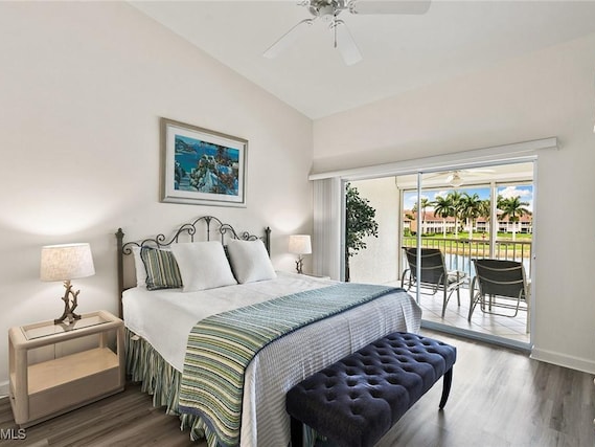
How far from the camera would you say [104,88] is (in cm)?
283

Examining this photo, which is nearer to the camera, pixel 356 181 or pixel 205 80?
pixel 205 80

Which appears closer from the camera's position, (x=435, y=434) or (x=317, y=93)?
(x=435, y=434)

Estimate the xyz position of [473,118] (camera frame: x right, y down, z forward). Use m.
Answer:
(1.90, -1.14, 3.50)

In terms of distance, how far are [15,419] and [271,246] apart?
2955 millimetres

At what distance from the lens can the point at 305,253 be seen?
14.6ft

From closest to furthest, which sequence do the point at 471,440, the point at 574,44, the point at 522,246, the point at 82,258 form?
the point at 471,440 → the point at 82,258 → the point at 574,44 → the point at 522,246

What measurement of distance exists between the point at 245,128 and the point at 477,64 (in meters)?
2.66

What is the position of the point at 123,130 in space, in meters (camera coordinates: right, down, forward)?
(-1.66, -0.89, 2.97)

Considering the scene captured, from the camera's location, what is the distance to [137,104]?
3049 mm

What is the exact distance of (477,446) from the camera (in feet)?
6.17

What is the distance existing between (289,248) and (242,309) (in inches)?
88.3

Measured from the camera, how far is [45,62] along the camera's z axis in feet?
8.26

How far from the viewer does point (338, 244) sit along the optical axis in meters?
4.76

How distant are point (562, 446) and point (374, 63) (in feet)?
11.4

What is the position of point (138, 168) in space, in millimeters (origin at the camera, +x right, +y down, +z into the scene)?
(-1574, -548, 3086)

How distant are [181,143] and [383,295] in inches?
100

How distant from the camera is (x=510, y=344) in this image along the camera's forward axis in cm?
334

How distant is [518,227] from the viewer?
3501 mm

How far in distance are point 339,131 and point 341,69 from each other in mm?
1119

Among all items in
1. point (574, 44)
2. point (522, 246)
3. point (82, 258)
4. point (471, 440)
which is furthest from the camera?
point (522, 246)

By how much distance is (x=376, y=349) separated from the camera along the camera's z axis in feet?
6.93

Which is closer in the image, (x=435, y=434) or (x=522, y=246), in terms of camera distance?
(x=435, y=434)
